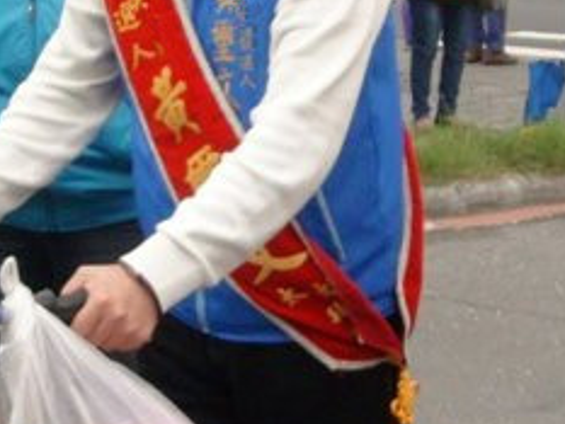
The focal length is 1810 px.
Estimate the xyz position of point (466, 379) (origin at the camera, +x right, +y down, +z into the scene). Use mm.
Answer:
(581, 530, 5841)

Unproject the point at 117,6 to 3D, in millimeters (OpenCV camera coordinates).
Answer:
(-254, -318, 2780)

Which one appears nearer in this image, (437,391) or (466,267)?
(437,391)

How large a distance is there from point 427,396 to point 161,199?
299 centimetres

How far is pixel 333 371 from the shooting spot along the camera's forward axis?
2.75 meters

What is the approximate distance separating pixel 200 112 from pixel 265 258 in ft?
0.77

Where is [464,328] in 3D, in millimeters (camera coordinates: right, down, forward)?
(635, 408, 6461)

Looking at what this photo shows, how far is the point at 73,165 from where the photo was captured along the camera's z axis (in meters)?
3.55

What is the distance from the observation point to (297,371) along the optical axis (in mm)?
2747

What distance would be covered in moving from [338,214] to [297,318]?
0.17 meters

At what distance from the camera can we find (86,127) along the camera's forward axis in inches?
116

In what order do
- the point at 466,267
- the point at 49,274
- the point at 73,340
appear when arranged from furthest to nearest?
the point at 466,267 → the point at 49,274 → the point at 73,340

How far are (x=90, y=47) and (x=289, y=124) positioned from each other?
569 millimetres

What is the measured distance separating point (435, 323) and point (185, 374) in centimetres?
375

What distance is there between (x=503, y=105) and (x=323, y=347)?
30.3 ft

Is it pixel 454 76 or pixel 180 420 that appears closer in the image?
pixel 180 420

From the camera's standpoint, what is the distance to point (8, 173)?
2.86 m

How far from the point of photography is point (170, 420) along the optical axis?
2290 millimetres

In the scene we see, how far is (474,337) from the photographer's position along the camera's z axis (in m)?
6.34

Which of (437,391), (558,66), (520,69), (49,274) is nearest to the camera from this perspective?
(49,274)

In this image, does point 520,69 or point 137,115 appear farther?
point 520,69

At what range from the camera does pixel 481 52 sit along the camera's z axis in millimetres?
14494
